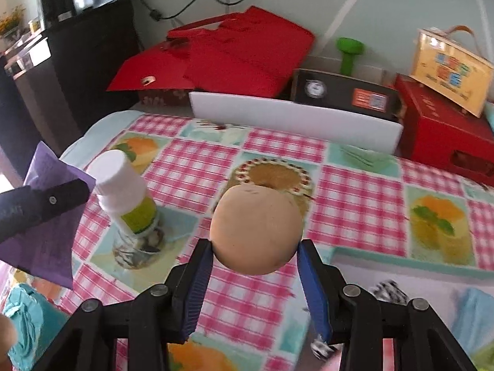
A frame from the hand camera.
Operator: If the round tan ball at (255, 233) stays put, does the green label need a nudge closer to the camera or farther from the camera to meet it?
Robot: closer
Operator: Tell me whether the green label is left or right of the round tan ball in the image.
Robot: left
Operator: Is the round tan ball thinner than 0.76 in in width? True or false?
Robot: false
